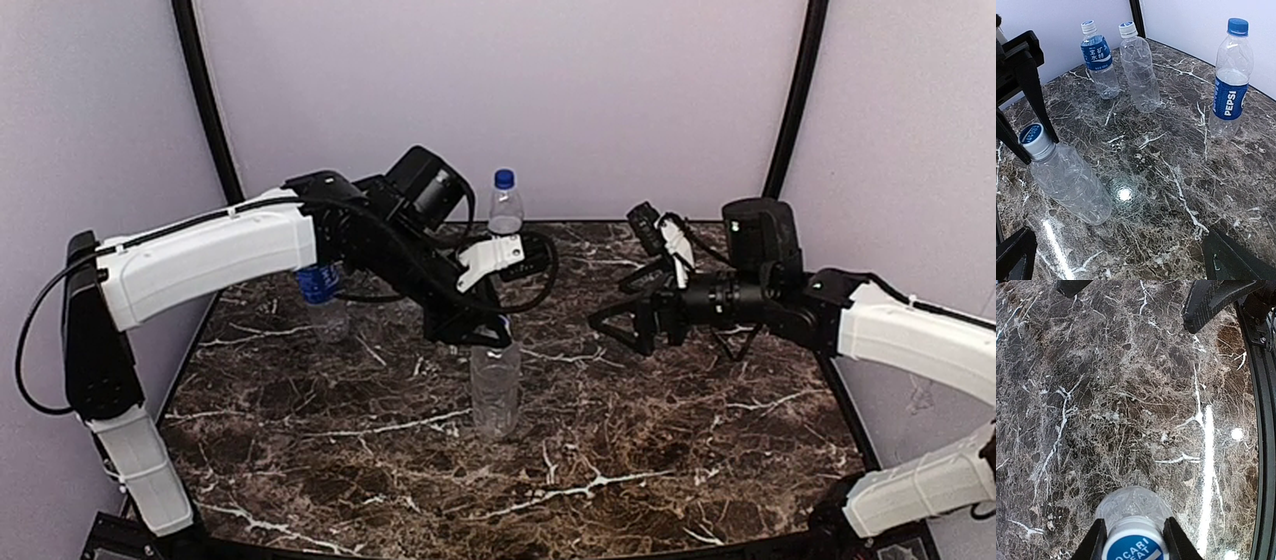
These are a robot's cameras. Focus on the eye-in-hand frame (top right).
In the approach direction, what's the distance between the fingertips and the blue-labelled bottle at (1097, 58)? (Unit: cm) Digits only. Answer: 40.9
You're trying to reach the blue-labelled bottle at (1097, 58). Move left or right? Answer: left
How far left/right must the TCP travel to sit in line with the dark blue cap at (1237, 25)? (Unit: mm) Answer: 156 to the right
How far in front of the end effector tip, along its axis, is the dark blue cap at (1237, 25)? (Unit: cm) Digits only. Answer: 19.0
